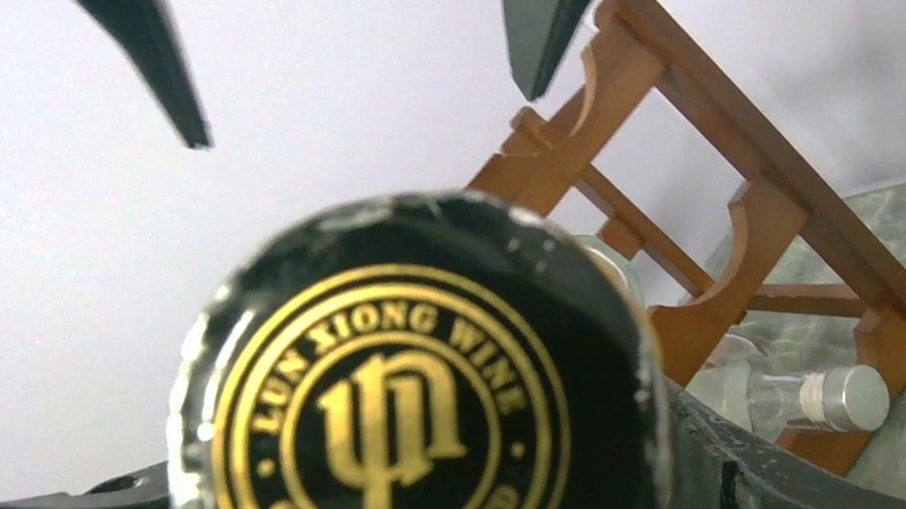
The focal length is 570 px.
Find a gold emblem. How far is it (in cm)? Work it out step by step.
Position in the image: (390, 423)
Edge pixels: (212, 446), (568, 446)
Size in the image = 568 - 212 = 356 px
Actual size ≈ 4.0 cm
Distance from the camera = focal length * actual size / size in the image = 570 * 4.0 / 356 = 6.4 cm
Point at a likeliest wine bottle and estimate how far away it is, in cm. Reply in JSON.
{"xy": [430, 365], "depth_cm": 6.6}
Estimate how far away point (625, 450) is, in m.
0.070
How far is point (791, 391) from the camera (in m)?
0.321
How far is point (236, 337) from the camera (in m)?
0.064
